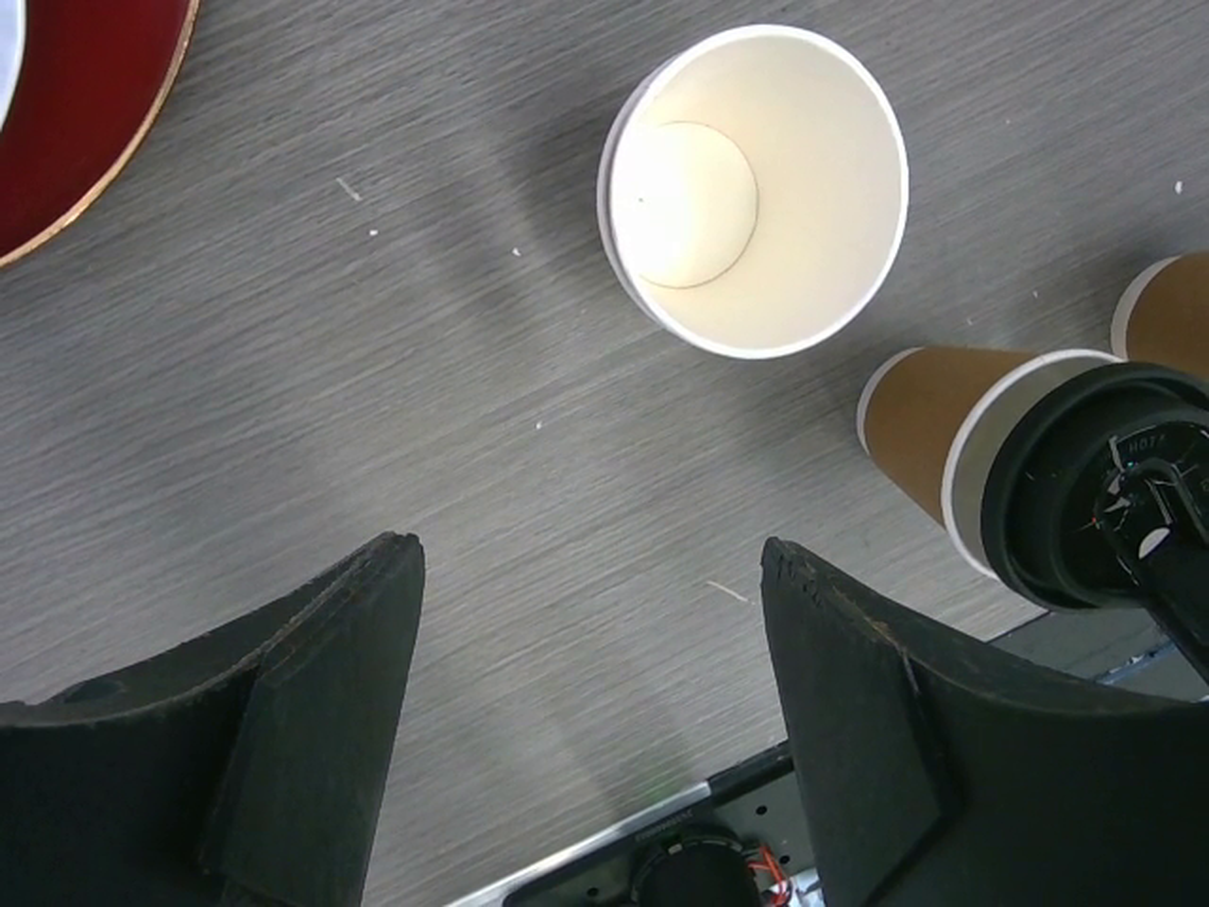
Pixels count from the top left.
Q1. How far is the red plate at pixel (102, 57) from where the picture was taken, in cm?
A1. Somewhere near 24.8 cm.

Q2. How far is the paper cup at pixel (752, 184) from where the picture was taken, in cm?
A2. Somewhere near 28.7 cm.

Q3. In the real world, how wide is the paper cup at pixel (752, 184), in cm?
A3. Maybe 8.9 cm.

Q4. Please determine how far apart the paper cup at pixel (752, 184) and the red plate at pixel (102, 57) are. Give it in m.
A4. Close to 0.232 m.

